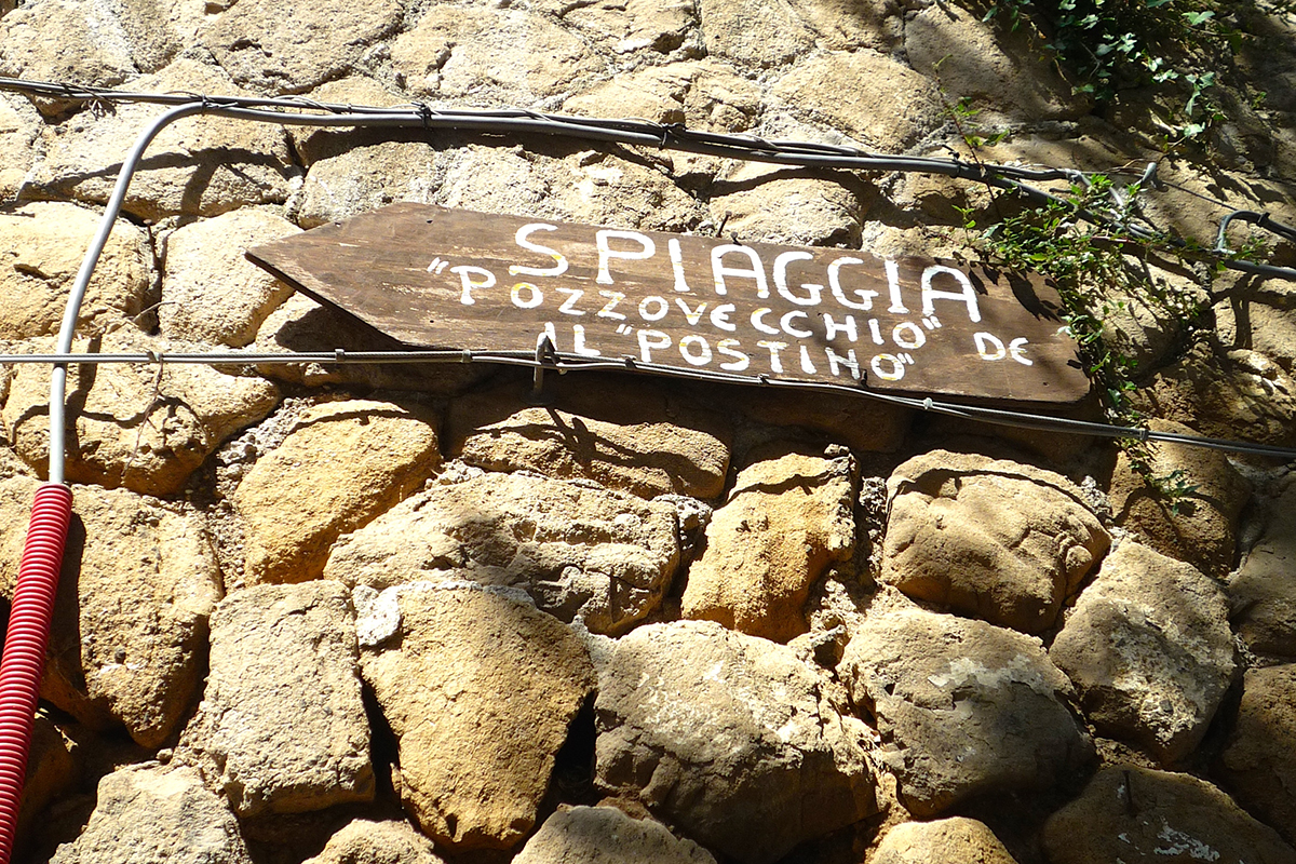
Along the viewing direction, how far away is the tan sandstone rock at (497, 186), in centimetres? Return JSON. -> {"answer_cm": 176}
How long is the wooden sign at (688, 300), measured along its longest visible side, in centimetres? Return JSON. -> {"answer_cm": 97}
Compare the real-world size of the large flat stone at (524, 545) and the tan sandstone rock at (497, 186). Which is larger? Return JSON. -> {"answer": "tan sandstone rock"}
